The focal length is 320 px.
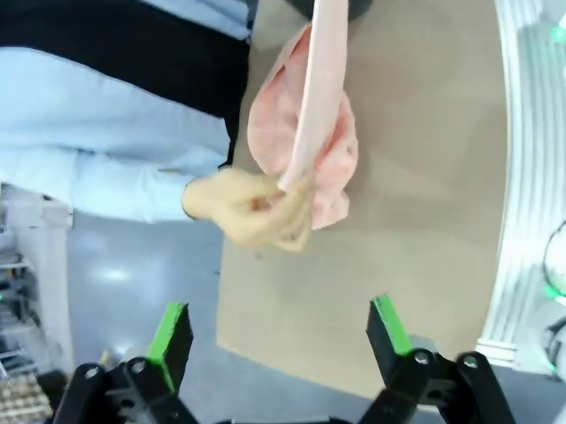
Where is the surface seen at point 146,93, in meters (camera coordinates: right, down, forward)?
(-0.260, -0.228, 0.554)

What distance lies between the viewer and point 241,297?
744 millimetres

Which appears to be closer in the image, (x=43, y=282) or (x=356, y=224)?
(x=356, y=224)

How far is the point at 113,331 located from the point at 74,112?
2549 millimetres

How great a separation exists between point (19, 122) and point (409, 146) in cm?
70.1

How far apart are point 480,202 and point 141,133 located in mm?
638

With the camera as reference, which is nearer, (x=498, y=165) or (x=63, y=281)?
(x=498, y=165)

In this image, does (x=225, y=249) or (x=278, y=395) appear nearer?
(x=225, y=249)

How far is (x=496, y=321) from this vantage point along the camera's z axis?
2.021 feet

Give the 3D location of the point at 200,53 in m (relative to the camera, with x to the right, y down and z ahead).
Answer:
(-0.178, -0.345, 0.629)

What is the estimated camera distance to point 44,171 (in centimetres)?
44.0

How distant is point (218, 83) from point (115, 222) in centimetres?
210.4

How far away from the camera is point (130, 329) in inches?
90.24

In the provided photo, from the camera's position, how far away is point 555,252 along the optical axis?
1.808ft

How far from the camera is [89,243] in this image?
101.20 inches

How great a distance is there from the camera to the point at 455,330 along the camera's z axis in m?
0.529

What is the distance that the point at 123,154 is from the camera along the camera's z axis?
0.525 meters
